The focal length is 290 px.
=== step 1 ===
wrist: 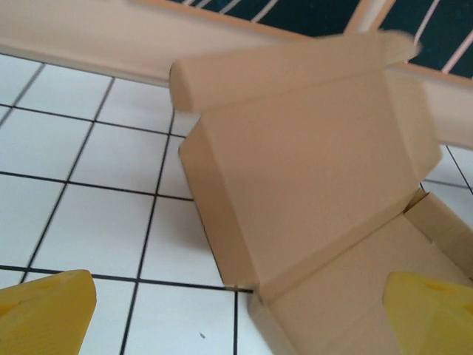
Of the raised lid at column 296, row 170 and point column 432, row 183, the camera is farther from point column 432, row 183.
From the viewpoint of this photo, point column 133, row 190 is 34.2 centimeters away.
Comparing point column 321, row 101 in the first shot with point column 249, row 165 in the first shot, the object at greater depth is point column 321, row 101 in the first shot.
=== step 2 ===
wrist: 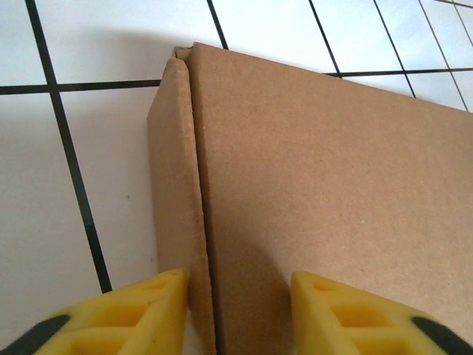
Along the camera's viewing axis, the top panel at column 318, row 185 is 11.4 centimeters out.
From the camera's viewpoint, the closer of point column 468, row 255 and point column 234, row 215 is point column 234, row 215.
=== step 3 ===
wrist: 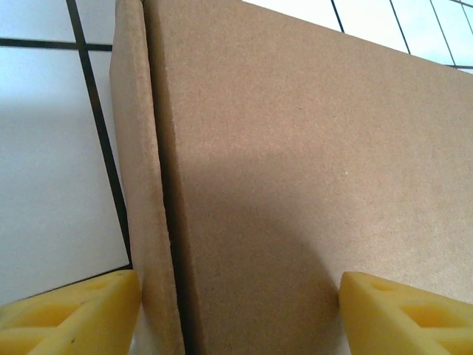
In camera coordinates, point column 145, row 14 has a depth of 8.5 centimeters.
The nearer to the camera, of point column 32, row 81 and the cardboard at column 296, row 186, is the cardboard at column 296, row 186.
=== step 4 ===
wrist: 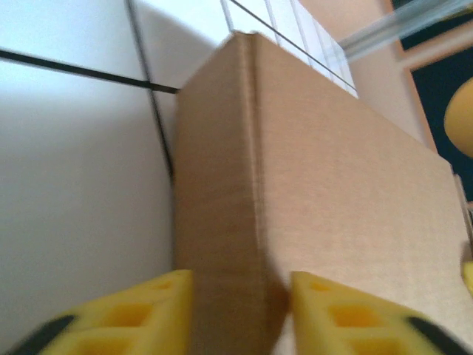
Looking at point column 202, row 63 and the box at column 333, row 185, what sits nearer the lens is the box at column 333, row 185.
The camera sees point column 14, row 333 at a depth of 8.0 centimeters.
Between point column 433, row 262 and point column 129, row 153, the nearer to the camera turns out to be point column 129, row 153.
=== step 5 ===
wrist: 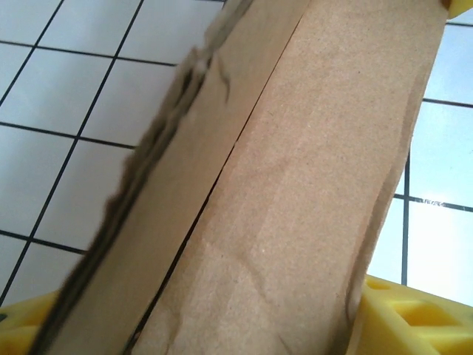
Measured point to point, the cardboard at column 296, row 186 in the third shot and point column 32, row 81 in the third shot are 11.2 centimeters apart.
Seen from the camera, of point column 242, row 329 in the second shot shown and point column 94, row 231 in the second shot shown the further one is point column 94, row 231 in the second shot shown.
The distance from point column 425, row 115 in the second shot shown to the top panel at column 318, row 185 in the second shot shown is 10.8 centimeters.
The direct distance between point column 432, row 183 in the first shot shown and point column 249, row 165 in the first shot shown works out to 38.6 centimeters.
